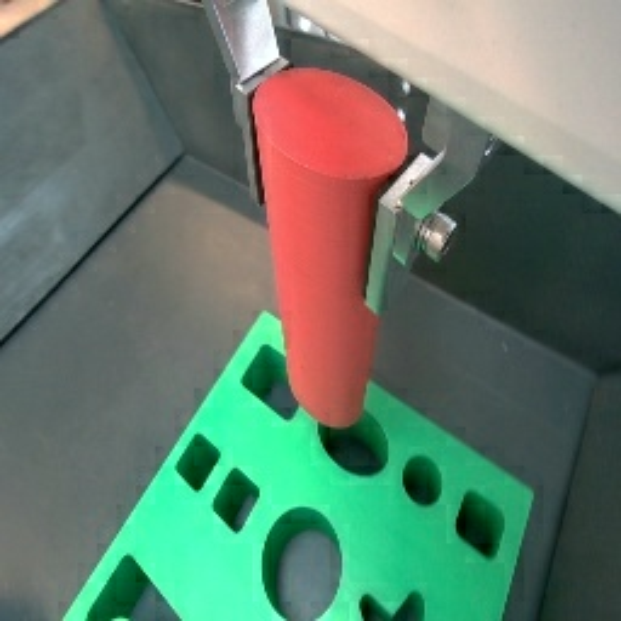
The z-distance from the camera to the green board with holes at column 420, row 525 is 246 millimetres.
